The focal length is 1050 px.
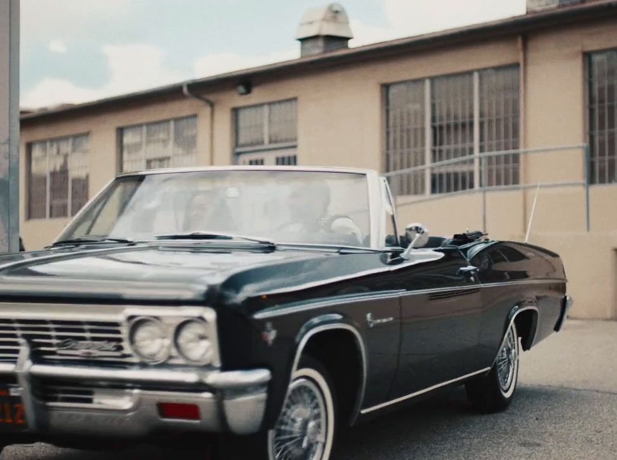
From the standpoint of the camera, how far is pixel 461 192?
16340mm

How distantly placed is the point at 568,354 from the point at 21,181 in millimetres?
20460

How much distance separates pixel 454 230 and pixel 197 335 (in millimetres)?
14068

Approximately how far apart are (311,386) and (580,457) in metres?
1.89

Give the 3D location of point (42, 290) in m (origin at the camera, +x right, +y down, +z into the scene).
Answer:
(-0.99, 0.23, 3.90)

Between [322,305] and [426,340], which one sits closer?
[322,305]

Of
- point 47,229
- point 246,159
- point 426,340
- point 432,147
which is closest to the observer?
point 426,340

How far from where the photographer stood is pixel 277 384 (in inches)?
152

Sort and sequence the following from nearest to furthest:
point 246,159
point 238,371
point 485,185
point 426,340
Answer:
point 238,371
point 426,340
point 485,185
point 246,159

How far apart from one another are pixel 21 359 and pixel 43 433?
0.97 feet

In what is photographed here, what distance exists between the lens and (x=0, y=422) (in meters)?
3.89

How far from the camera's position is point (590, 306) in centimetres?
1397

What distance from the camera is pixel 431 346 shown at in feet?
17.5

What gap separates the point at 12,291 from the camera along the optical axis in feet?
12.9

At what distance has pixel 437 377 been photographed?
18.0 ft

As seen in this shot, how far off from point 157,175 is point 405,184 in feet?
42.6

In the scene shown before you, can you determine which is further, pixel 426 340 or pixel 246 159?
pixel 246 159

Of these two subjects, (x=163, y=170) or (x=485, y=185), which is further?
(x=485, y=185)

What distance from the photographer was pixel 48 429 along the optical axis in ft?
12.6

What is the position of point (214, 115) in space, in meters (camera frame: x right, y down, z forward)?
(-2.01, -2.45, 22.47)

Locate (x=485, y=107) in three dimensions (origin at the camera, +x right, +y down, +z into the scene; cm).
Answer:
(293, -203, 1739)

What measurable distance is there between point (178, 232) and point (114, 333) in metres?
1.43

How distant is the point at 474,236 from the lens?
22.3 ft
